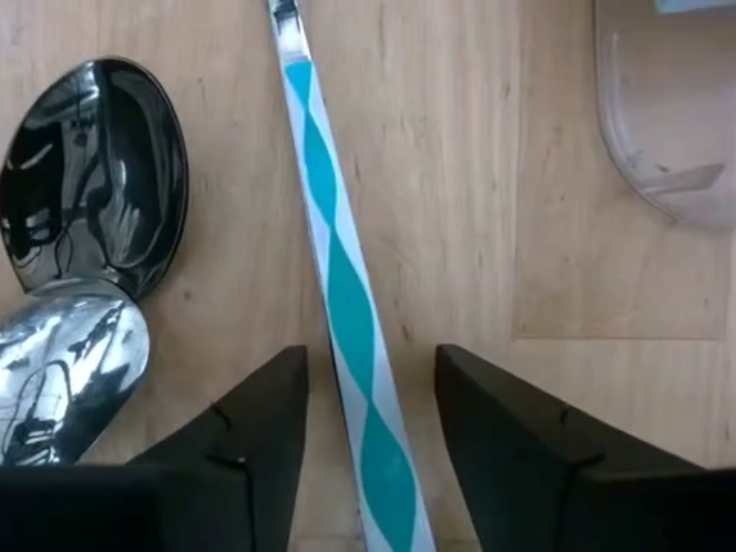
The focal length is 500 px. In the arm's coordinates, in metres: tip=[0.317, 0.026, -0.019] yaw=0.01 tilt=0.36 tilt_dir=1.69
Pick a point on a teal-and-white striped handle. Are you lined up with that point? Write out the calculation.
Teal-and-white striped handle: at (342, 292)
Going straight down, the gripper lands at: (369, 362)
Offset right in the image ≈ -0.006 m
Offset up in the image ≈ 0.016 m
Image right, in the arm's axes = (cos(yaw), sin(yaw)) = (cos(0.01), sin(0.01)) = (1.000, 0.010)
Image up, in the arm's axes = (-sin(yaw), cos(yaw)) = (-0.010, 1.000)
Move = offset right · image right + offset up · image up = -0.006 · (1.000, 0.010) + 0.016 · (-0.010, 1.000) = (-0.006, 0.016) m
Goal = tip + move = (0.317, 0.026) + (-0.006, 0.016) = (0.311, 0.042) m
Length of the move = √((-0.006)² + 0.016²) = 0.017 m
Lined up (within 0.02 m)? 0.017 < 0.02, so yes
